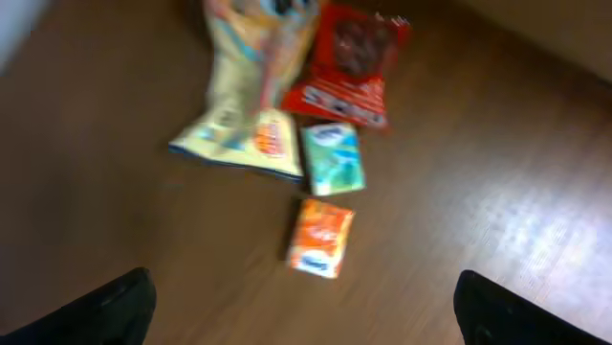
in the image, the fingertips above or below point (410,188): below
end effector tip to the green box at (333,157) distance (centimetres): 24.7
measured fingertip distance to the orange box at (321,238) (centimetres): 24.0
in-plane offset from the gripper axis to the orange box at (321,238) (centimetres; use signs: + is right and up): 1.8, -13.1
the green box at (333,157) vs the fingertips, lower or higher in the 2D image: higher
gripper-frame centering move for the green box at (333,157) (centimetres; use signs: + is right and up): 3.1, -5.4
